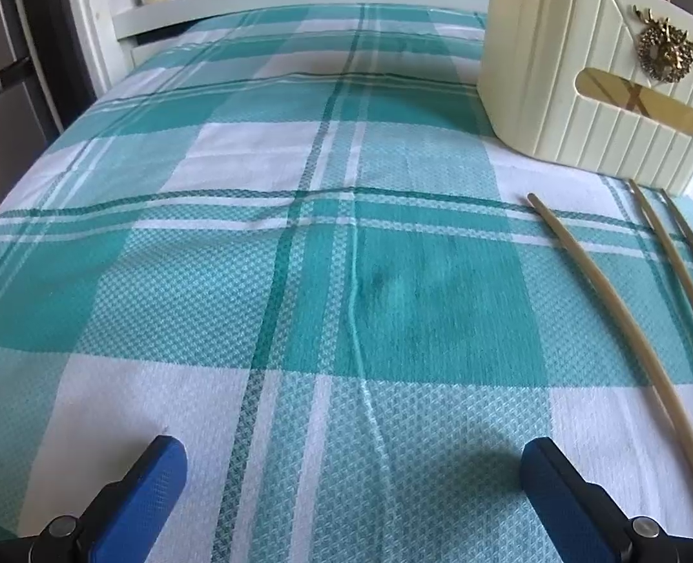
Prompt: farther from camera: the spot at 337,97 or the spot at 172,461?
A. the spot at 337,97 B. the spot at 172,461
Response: A

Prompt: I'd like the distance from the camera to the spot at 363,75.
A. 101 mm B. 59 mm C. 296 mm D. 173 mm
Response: C

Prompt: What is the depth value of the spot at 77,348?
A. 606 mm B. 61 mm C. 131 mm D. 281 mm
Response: C

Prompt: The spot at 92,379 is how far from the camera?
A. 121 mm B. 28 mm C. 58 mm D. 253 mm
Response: A

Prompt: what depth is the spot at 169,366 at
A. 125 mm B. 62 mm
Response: A

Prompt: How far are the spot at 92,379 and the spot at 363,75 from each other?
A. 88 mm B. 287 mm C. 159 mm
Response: B

